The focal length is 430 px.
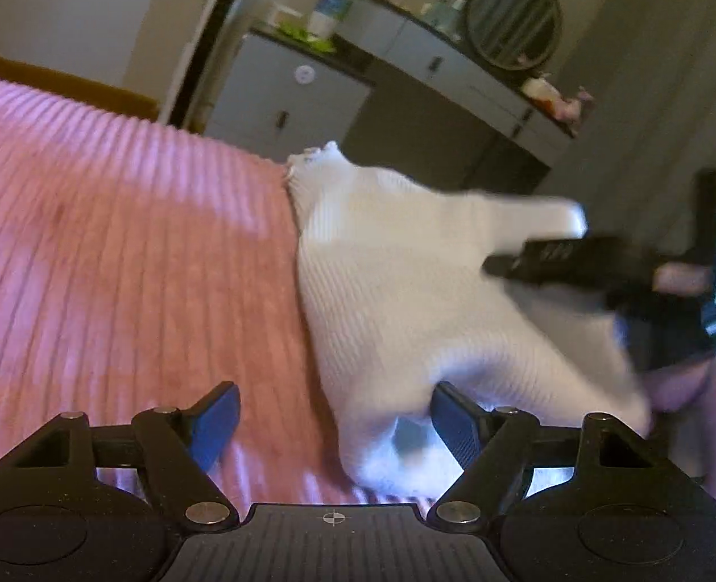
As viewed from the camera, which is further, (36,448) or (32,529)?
(36,448)

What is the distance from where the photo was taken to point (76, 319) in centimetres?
16.6

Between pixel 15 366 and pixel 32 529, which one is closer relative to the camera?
pixel 32 529

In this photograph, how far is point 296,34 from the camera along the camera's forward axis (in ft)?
3.720

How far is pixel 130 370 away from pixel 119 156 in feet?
0.648

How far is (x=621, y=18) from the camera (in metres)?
1.195

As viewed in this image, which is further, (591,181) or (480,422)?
(591,181)

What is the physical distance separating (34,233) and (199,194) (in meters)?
0.132

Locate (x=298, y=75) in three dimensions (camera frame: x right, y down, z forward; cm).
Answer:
(-15.7, -59.8, 106.9)

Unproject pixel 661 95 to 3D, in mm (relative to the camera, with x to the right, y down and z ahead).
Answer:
(1011, -629, 1025)

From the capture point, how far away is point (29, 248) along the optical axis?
17.5 cm

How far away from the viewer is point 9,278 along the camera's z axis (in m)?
0.156

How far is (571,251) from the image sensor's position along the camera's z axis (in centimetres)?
20.0

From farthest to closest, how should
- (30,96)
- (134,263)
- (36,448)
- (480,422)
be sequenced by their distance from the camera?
(30,96) > (134,263) > (480,422) > (36,448)

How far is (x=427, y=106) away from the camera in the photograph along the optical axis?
1594mm

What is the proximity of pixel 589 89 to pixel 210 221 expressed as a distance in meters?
1.631

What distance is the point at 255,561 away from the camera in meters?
0.050

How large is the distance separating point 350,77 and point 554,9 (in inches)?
39.65

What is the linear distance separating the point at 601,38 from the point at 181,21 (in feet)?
5.393

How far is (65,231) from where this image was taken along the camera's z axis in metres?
0.199

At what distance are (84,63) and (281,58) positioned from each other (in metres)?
0.905

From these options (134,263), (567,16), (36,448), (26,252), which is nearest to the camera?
(36,448)

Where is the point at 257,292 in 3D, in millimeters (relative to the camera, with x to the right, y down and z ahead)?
(-60, 1, 250)
